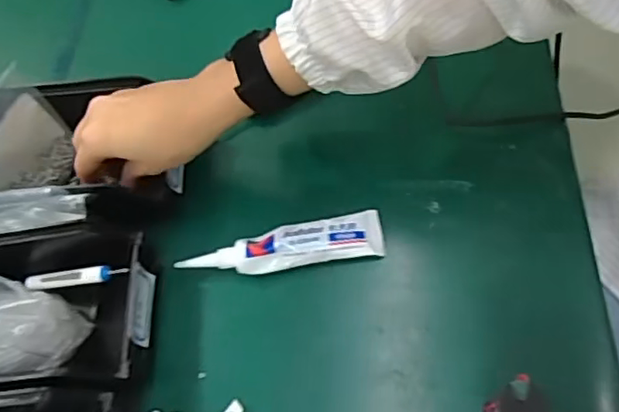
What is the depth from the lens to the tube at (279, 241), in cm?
44.3
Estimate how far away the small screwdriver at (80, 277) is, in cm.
42.6
